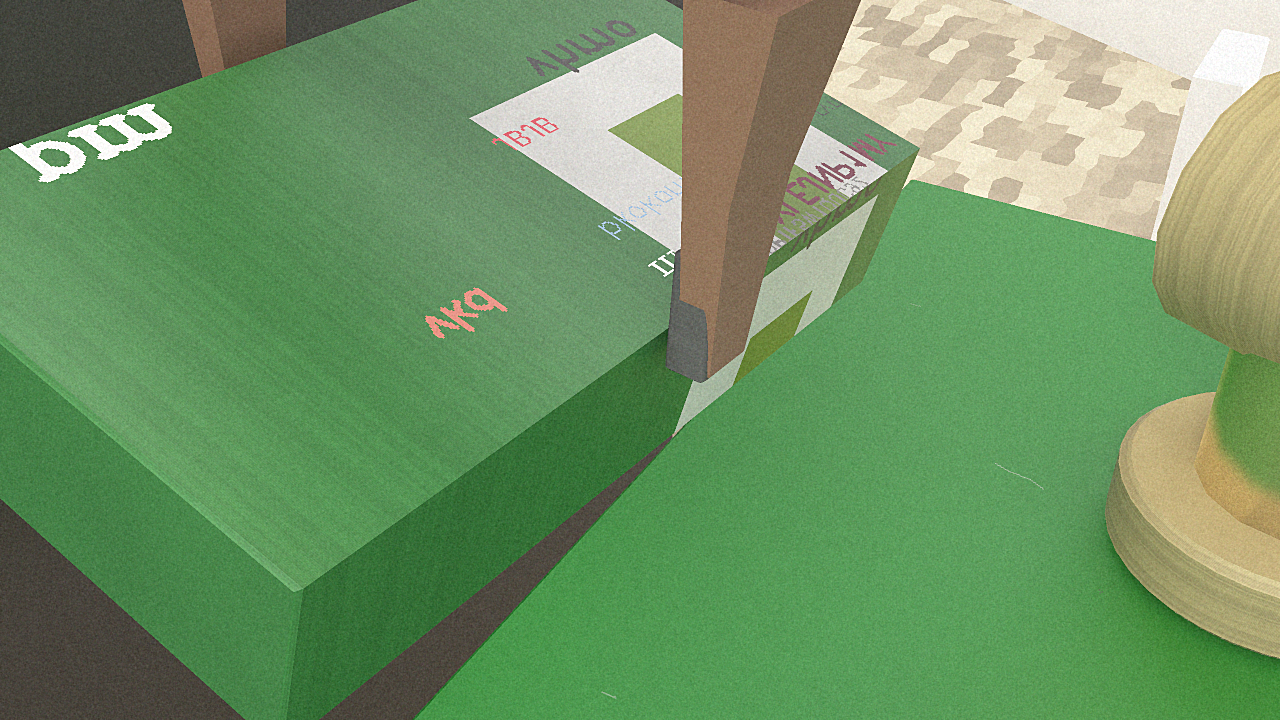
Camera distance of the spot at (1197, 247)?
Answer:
50.8 cm
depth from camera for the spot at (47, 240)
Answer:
21.3 cm
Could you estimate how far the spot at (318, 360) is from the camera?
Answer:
20.8 cm
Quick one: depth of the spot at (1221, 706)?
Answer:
51.2 cm
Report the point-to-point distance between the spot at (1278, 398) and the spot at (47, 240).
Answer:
43.8 cm
